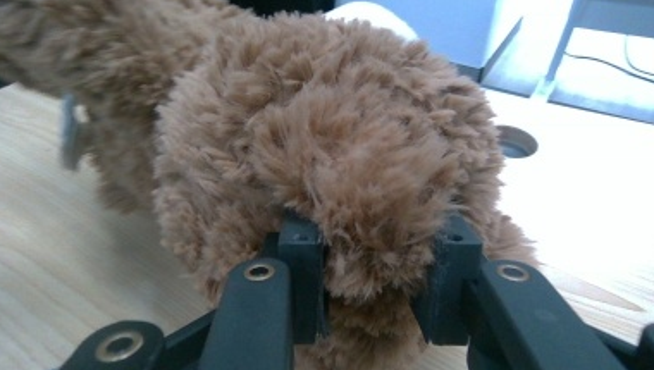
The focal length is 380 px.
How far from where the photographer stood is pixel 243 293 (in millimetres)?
63

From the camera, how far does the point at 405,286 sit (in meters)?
0.082

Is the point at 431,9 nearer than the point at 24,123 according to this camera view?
No

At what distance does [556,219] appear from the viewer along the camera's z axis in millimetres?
260

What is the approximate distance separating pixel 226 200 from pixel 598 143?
352 millimetres

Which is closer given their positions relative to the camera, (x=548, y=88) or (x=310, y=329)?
(x=310, y=329)

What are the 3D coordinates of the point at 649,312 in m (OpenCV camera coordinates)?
(0.181, 0.071, 0.205)

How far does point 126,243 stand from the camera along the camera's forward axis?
0.263m

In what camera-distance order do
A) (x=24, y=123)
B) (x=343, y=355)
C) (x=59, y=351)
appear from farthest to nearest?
(x=24, y=123), (x=59, y=351), (x=343, y=355)

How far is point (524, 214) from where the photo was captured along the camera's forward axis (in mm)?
265

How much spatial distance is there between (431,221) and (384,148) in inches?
0.72

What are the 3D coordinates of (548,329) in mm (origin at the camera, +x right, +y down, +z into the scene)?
(33, 22, 55)

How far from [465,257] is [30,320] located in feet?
0.854

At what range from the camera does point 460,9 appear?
1.604 meters

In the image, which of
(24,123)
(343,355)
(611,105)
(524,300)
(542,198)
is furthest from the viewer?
(611,105)

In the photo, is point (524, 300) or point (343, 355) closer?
point (524, 300)

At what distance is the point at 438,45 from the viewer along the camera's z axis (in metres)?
1.730

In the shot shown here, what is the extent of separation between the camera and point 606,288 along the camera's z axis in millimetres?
217

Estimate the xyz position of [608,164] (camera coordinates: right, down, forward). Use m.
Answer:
(0.230, -0.017, 0.301)

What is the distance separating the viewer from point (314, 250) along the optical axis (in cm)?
7.4

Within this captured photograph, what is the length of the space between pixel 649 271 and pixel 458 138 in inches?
8.92

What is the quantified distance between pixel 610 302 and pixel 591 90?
1802 millimetres

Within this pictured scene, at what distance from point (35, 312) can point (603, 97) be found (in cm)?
196.6
